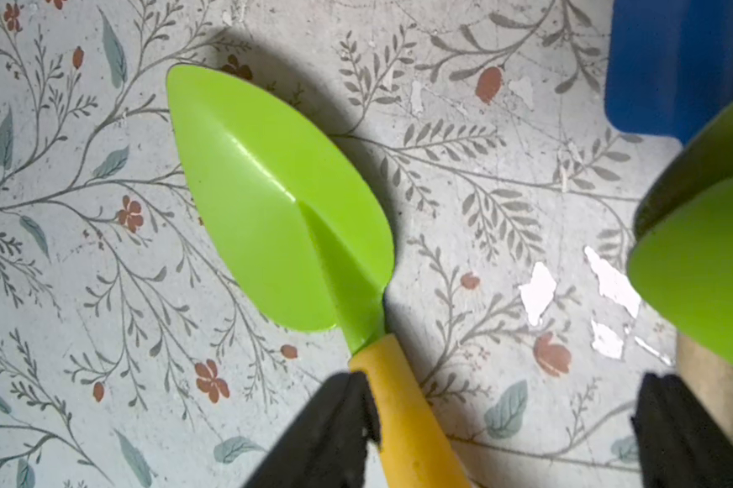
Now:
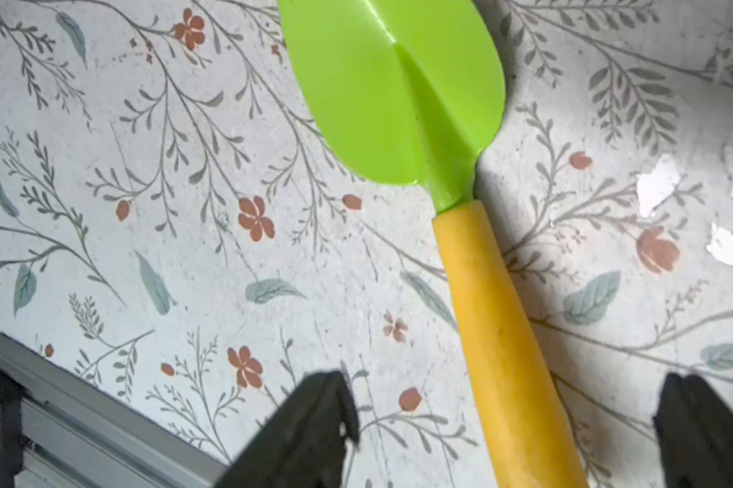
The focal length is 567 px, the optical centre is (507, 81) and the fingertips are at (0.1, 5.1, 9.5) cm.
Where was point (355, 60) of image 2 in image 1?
[264, 222]
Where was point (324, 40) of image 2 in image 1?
[233, 210]
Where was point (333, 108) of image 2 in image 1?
[252, 269]
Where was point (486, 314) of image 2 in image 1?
[402, 449]
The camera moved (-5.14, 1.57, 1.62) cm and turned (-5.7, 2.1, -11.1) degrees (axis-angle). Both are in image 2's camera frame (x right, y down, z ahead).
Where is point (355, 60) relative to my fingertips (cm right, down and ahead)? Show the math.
Match in image 1: (264, 222)
Lens distortion: small
Corrected for the turn = (264, 222) rotated by (5.7, -2.1, 11.1) degrees = (226, 115)
Disparity in x = 226 − 355 = -129 px
Pixels from centre = 226 − 507 = -281 px
Depth = (focal length × move right − pixels from centre × move ahead) / disparity = (567 × (-5.14) − (-281) × 1.62) / (-129) = (-2914.38 − (-455.22)) / (-129) = -2459.16 / (-129) = 19.1 cm
Right of the camera = (x − centre x) × depth / focal length = (355 − 507) × 19.1 / 567 = -5.1 cm
Down from the camera = (y − centre y) × depth / focal length = (60 − 81) × 19.1 / 567 = -0.7 cm
From the fingertips = (right, down, depth) − fingertips = (-5.1, -0.7, 19.1) − (0.1, 5.1, 9.5) = (-5.2, -5.8, 9.6) cm
Would closing now pinch that exact spot? no
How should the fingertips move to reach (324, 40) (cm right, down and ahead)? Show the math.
Match in image 1: (233, 210)
Lens distortion: small
Corrected for the turn = (233, 210) rotated by (5.7, -2.1, 11.1) degrees = (196, 97)
Disparity in x = 196 − 324 = -128 px
Pixels from centre = 196 − 507 = -311 px
Depth = (focal length × move right − pixels from centre × move ahead) / disparity = (567 × (-5.14) − (-311) × 1.62) / (-128) = (-2914.38 − (-503.82)) / (-128) = -2410.56 / (-128) = 18.8 cm
Right of the camera = (x − centre x) × depth / focal length = (324 − 507) × 18.8 / 567 = -6.1 cm
Down from the camera = (y − centre y) × depth / focal length = (40 − 81) × 18.8 / 567 = -1.4 cm
From the fingertips = (right, down, depth) − fingertips = (-6.1, -1.4, 18.8) − (0.1, 5.1, 9.5) = (-6.2, -6.5, 9.3) cm
Would closing now pinch that exact spot? no
